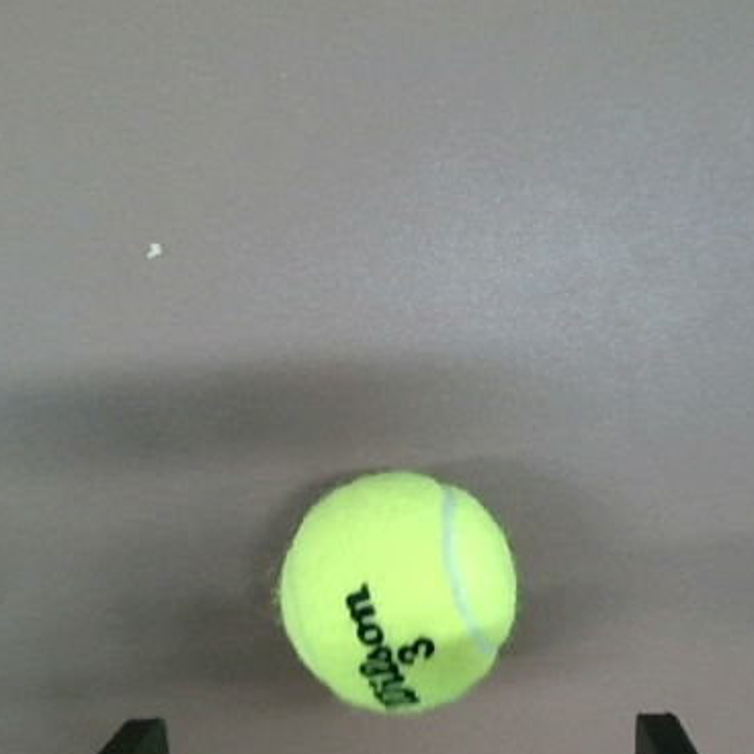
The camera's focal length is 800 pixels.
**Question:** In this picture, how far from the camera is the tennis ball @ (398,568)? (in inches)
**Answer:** 8.1 in.

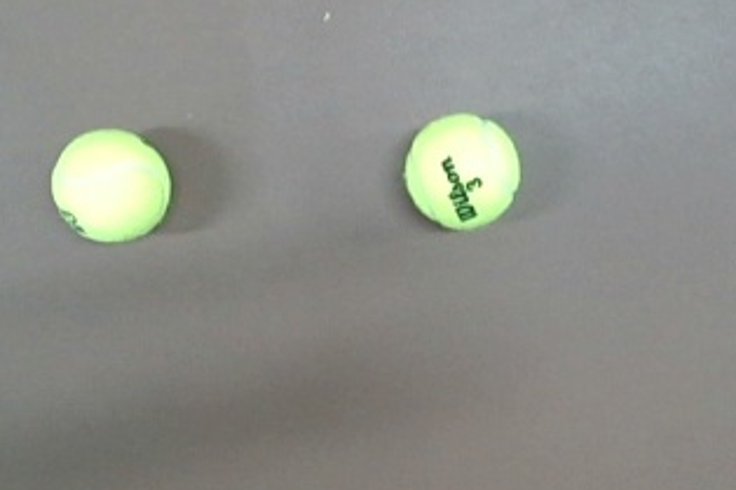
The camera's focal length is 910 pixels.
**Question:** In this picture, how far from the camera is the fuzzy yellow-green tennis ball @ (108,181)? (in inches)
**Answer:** 20.4 in.

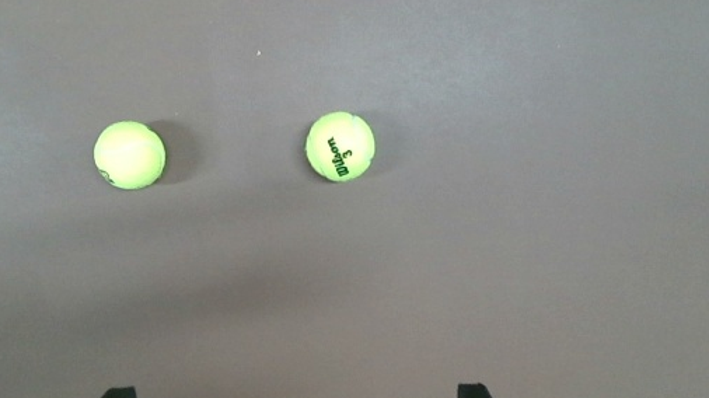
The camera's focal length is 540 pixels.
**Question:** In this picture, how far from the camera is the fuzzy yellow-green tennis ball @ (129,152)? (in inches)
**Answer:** 20.4 in.

